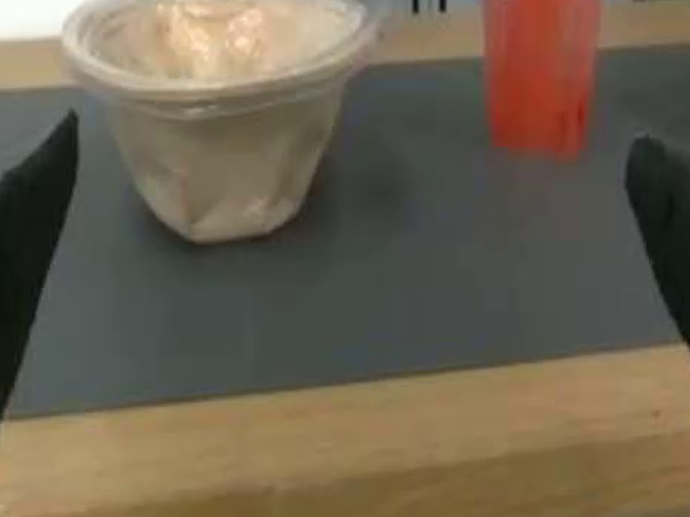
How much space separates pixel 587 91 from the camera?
1.314 feet

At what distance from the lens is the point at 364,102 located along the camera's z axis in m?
0.504

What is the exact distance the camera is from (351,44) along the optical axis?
28.6cm

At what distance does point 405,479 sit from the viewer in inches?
8.37

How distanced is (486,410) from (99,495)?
0.117 m

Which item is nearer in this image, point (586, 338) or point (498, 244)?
point (586, 338)

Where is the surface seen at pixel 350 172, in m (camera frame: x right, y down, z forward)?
(0.002, -0.036, 0.388)

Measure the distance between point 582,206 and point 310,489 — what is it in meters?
0.196

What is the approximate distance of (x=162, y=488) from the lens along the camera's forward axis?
20.4 centimetres

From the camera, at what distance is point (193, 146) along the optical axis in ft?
0.906

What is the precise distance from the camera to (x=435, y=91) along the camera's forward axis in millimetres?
523

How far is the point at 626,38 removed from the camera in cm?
67.2

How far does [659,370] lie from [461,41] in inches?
18.44

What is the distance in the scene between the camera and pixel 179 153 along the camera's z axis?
27.9 centimetres

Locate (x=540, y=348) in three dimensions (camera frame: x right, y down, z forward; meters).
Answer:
(0.067, 0.023, 0.255)

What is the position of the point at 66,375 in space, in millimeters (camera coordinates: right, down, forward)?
(-96, 30, 243)

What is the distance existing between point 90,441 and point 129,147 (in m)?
0.111

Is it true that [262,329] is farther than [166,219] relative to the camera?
No

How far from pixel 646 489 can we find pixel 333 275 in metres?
0.127

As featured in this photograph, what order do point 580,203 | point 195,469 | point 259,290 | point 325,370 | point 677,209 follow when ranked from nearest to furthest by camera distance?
point 677,209
point 195,469
point 325,370
point 259,290
point 580,203

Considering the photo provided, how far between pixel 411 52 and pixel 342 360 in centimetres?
43.2

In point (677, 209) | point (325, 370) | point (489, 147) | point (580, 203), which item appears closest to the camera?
point (677, 209)

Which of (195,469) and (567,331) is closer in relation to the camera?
(195,469)
